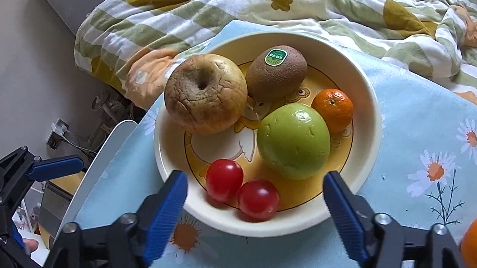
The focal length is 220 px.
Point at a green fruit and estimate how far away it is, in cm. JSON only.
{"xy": [294, 141], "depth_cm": 14.0}
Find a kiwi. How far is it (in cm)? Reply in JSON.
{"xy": [276, 78], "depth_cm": 19.0}
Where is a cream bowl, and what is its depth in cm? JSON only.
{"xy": [367, 95], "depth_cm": 16.8}
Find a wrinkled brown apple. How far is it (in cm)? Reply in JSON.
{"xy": [206, 93], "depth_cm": 16.5}
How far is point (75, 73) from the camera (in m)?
0.857
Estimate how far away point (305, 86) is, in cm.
21.8
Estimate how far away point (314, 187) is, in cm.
16.5
